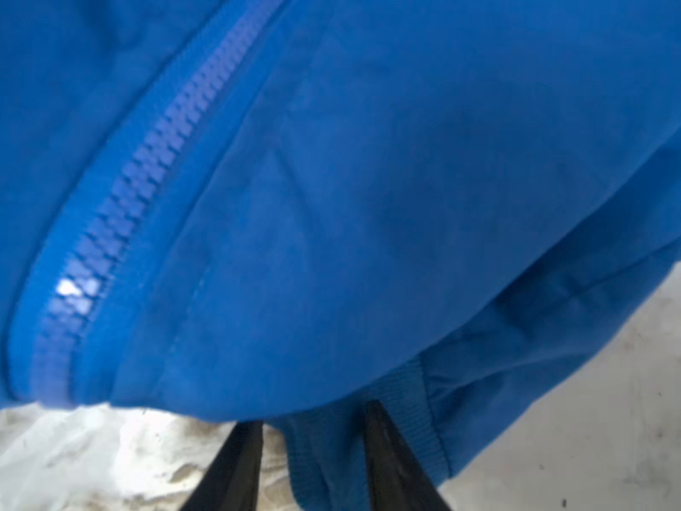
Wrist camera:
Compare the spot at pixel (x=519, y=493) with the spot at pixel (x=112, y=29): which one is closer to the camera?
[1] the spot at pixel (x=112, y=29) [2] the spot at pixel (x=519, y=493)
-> 1
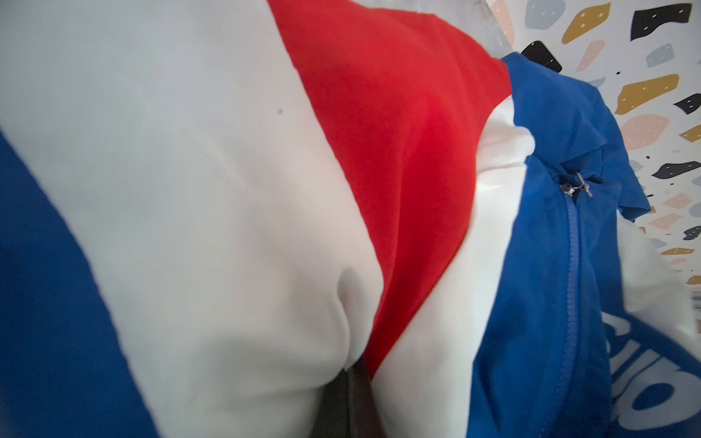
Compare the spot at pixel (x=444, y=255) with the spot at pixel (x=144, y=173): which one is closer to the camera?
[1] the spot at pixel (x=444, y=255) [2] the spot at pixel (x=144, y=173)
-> 2
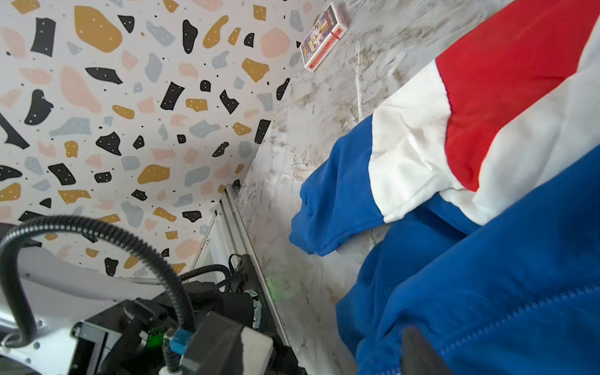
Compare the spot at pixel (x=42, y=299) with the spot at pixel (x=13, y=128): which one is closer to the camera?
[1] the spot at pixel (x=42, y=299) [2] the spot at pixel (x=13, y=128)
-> 1
